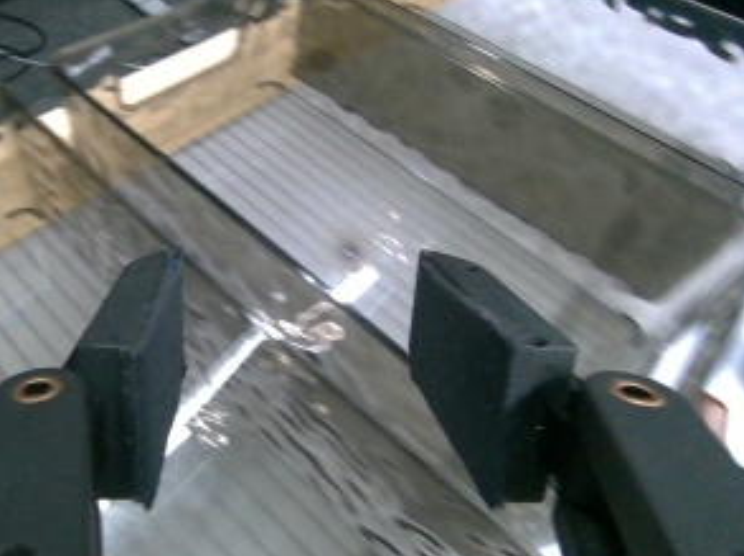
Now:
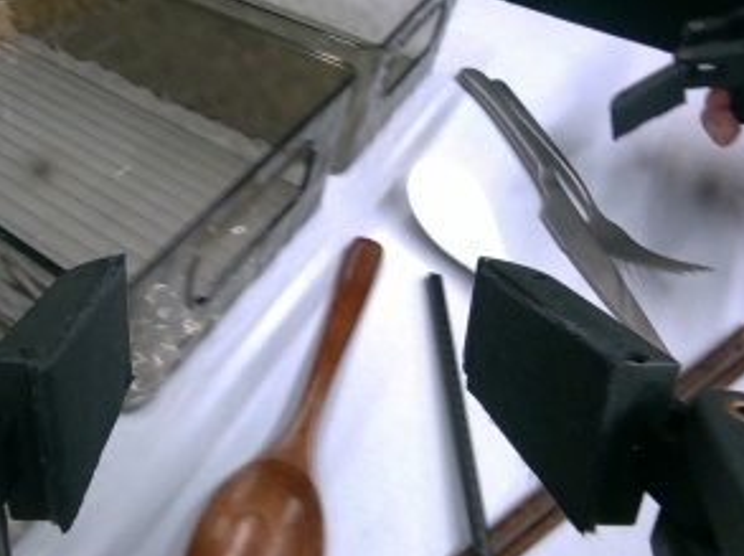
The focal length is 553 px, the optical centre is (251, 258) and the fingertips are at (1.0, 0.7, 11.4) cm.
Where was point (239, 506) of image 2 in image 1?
out of view
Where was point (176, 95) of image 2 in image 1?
[473, 179]
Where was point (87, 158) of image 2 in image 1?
[389, 242]
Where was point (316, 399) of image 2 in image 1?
out of view
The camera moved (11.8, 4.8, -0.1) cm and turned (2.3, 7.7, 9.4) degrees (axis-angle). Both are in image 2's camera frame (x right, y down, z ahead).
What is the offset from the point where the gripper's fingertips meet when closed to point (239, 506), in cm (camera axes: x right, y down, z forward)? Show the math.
Same point in image 1: out of view, so can't triangulate
Depth ~ 17.5 cm
Right of the camera = (x - centre x) * depth / focal length = (239 - 251) * 17.5 / 553 = -0.4 cm
Down from the camera = (y - centre y) * depth / focal length = (506 - 258) * 17.5 / 553 = 7.8 cm
From the fingertips = (right, down, depth) - fingertips = (-0.4, 7.8, 17.5) - (1.0, 0.7, 11.4) = (-1.4, 7.1, 6.1) cm
Is that point where the fingertips would close? no
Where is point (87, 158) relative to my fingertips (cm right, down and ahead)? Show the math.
Same point in image 1: (389, 242)
Lens distortion: small
Corrected for the turn = (389, 242) rotated by (-2.3, -7.7, -9.4) degrees = (310, 248)
Parallax in x = 310 - 87 = 223 px
Pixels from centre = 310 - 251 = 59 px
Depth = (focal length * move right - pixels from centre * move ahead) / parallax = (553 * 11.8 - 59 * (-0.1)) / 223 = (6525.4 - (-5.9)) / 223 = 6531.3 / 223 = 29.3 cm
Right of the camera = (x - centre x) * depth / focal length = (87 - 251) * 29.3 / 553 = -8.7 cm
Down from the camera = (y - centre y) * depth / focal length = (158 - 258) * 29.3 / 553 = -5.3 cm
From the fingertips = (right, down, depth) - fingertips = (-8.7, -5.3, 29.3) - (1.0, 0.7, 11.4) = (-9.7, -6.0, 17.9) cm
Is that point where the fingertips would close? no
